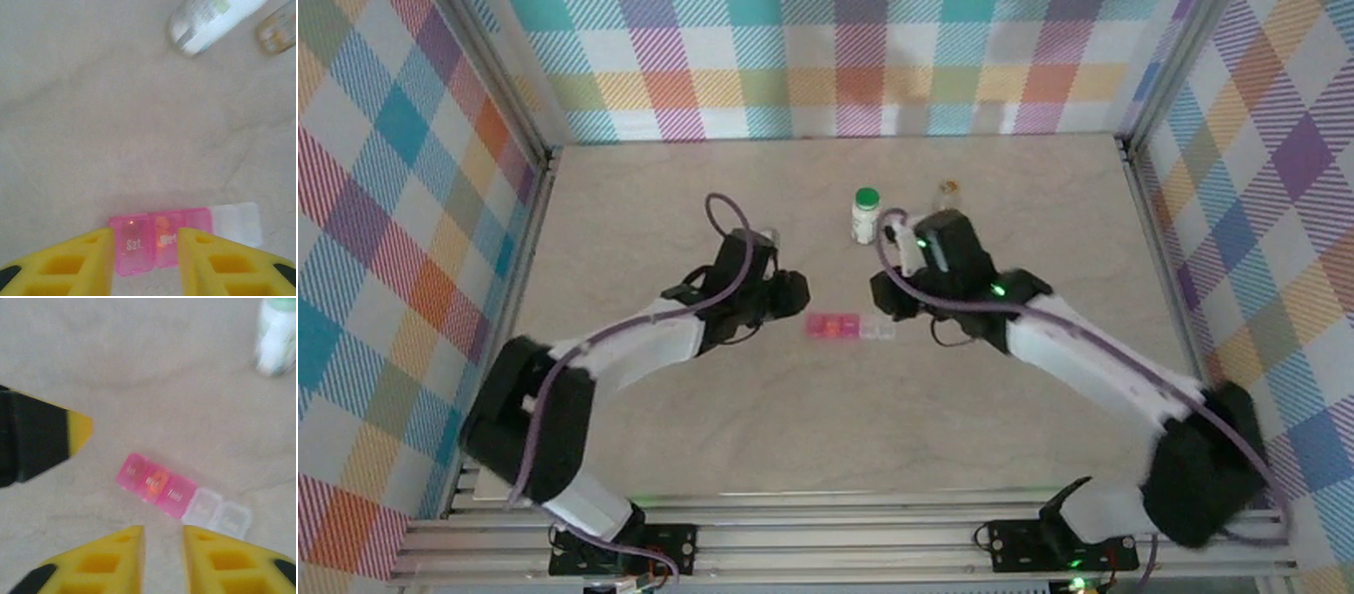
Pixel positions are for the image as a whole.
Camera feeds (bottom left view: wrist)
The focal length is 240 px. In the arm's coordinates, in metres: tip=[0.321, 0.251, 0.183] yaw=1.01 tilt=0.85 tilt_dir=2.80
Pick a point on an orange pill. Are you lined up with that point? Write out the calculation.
Orange pill: pixel (160, 479)
Going straight down, the gripper lands at: (203, 538)
Offset right in the image ≈ -0.039 m
Offset up in the image ≈ 0.060 m
Image right, in the arm's axes = (cos(yaw), sin(yaw)) = (cos(1.01), sin(1.01)) = (0.532, 0.847)
Image up, in the arm's axes = (-sin(yaw), cos(yaw)) = (-0.847, 0.532)
Move = offset right × image right + offset up × image up = -0.039 × (0.532, 0.847) + 0.060 × (-0.847, 0.532) = (-0.072, -0.001) m
Goal = tip + move = (0.321, 0.251) + (-0.072, -0.001) = (0.249, 0.250) m
Length of the move = √((-0.072)² + (-0.001)²) = 0.072 m
Lined up (within 0.02 m)? 0.072 ≥ 0.02, so no
